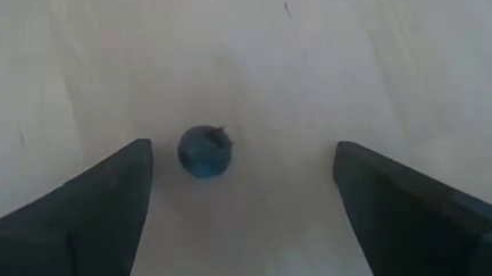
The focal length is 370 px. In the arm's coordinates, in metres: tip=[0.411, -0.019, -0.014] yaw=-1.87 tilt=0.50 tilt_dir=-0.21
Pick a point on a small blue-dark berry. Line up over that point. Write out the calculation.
Small blue-dark berry: at (205, 151)
Where the gripper would land: (244, 165)
Gap right in the picture: about -0.011 m
Gap up in the picture: about 0.004 m
Picture right, in the arm's axes = (cos(yaw), sin(yaw)) = (cos(-1.87), sin(-1.87)) = (-0.295, -0.956)
Picture up, in the arm's axes = (-sin(yaw), cos(yaw)) = (0.956, -0.295)
Move = gap right * picture right + gap up * picture up = -0.011 * (-0.295, -0.956) + 0.004 * (0.956, -0.295) = (0.007, 0.009) m
Goal = tip + move = (0.411, -0.019) + (0.007, 0.009) = (0.418, -0.010) m
Distance to move = sqrt(0.007^2 + 0.009^2) = 0.011 m
Lined up before the move (within 0.02 m)? 0.011 < 0.02, so yes
